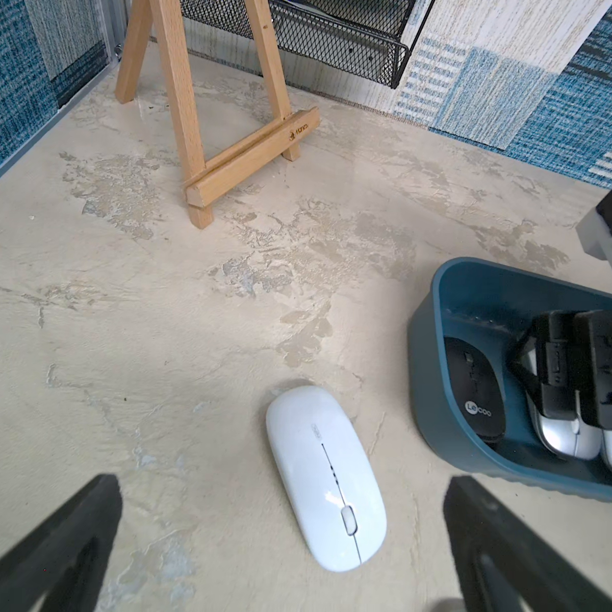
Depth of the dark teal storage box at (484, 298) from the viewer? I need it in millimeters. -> about 319 mm
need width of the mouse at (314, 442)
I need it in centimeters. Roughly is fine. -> about 6 cm
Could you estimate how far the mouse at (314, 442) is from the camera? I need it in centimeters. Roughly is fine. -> about 23 cm
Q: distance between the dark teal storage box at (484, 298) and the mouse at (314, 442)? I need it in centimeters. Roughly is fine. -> about 21 cm
